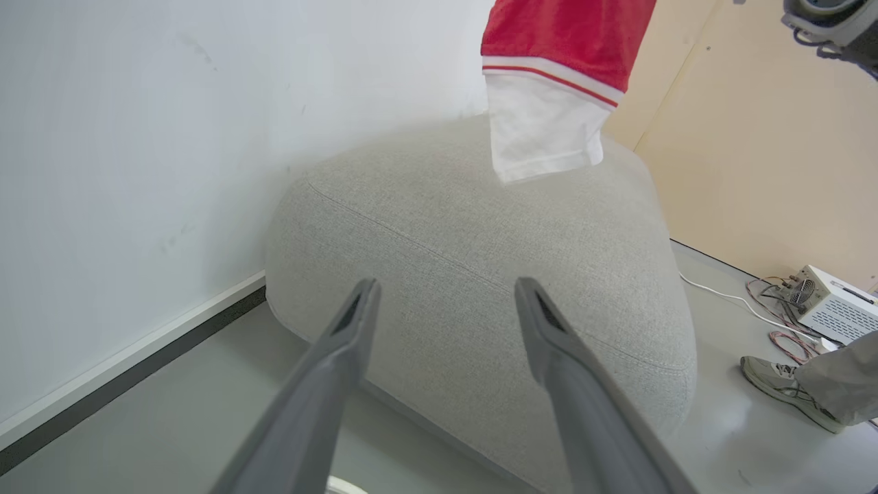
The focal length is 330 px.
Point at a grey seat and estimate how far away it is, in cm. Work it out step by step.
Position in the image: (400, 215)
Opposite edges: (327, 161), (694, 389)
Size in the image = √((694 - 327)² + (389 - 161)²) = 432 px
Physical size ≈ 50.6 cm
Depth = focal length × physical size / size in the image = 330 × 50.6 / 432 = 38.7 cm
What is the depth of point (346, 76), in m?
0.57
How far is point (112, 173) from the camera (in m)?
0.33
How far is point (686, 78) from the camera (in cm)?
124.1
